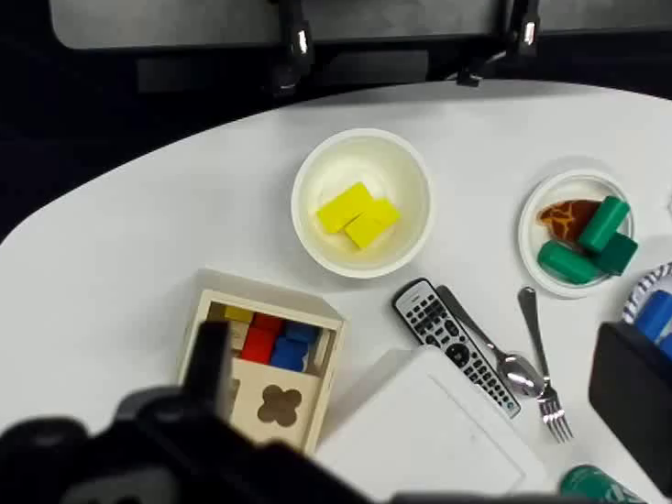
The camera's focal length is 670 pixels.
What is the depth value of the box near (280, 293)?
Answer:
27.7 inches
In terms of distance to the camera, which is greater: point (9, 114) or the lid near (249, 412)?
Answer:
point (9, 114)
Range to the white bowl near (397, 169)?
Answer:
28.6 inches
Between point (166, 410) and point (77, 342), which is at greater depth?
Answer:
point (77, 342)
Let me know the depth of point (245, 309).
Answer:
27.3 inches
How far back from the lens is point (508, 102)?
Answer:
30.2 inches
